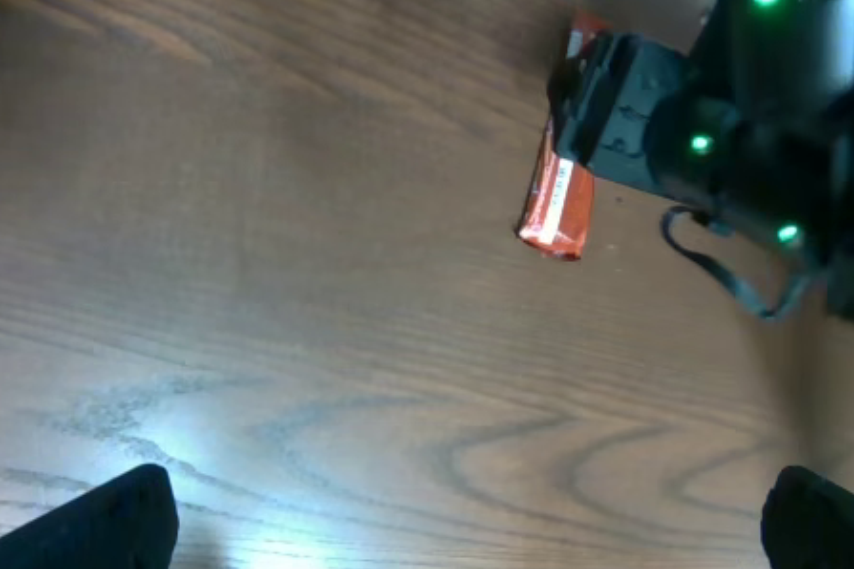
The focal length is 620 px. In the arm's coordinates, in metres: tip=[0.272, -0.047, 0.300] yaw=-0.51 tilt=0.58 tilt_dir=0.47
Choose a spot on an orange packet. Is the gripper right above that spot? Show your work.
Orange packet: at (556, 220)
Spot straight below the gripper: (292, 341)
Offset right in the image ≈ 0.178 m
Offset up in the image ≈ 0.083 m
Image right, in the arm's axes = (cos(yaw), sin(yaw)) = (cos(-0.51), sin(-0.51)) = (0.873, -0.488)
Image up, in the arm's axes = (-sin(yaw), cos(yaw)) = (0.488, 0.873)
Move = offset right × image right + offset up × image up = 0.178 × (0.873, -0.488) + 0.083 × (0.488, 0.873) = (0.196, -0.014) m
New position = tip + move = (0.272, -0.047) + (0.196, -0.014) = (0.468, -0.061) m
Distance to move = √(0.196² + (-0.014)²) = 0.196 m
Lined up (within 0.02 m)? 0.196 ≥ 0.02, so no
